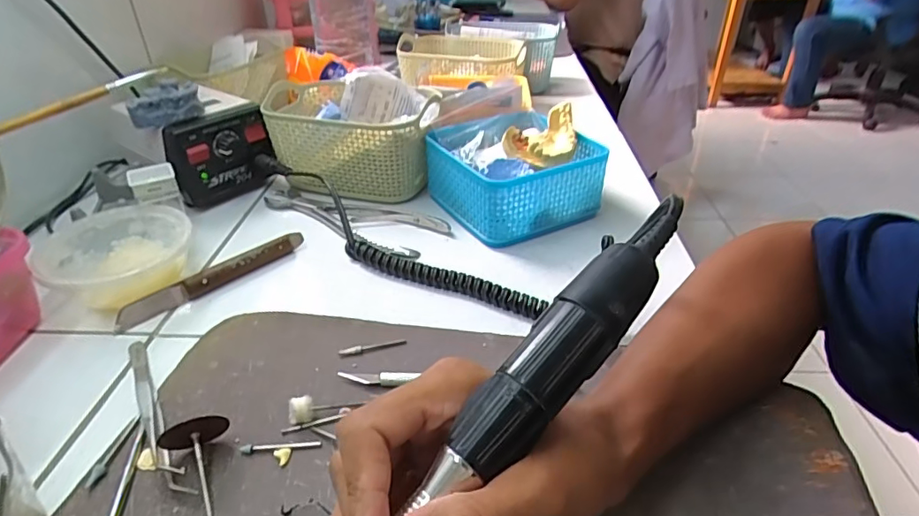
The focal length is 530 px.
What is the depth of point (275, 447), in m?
0.283
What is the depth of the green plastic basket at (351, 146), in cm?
54.7
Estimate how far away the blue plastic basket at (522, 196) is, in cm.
50.0
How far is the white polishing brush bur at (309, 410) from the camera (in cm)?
30.2
